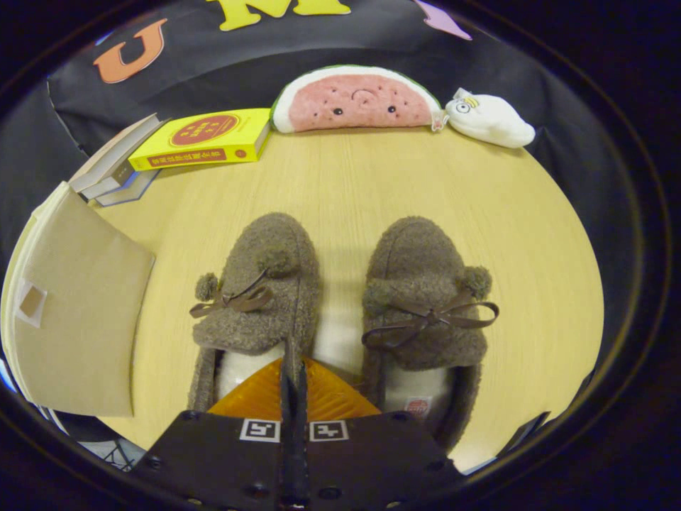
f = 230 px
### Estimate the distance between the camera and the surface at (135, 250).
194 millimeters

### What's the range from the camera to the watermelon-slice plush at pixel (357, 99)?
288 millimeters

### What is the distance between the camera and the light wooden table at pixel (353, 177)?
289 millimeters

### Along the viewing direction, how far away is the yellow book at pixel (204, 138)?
281 millimeters

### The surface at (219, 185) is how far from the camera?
293 millimeters

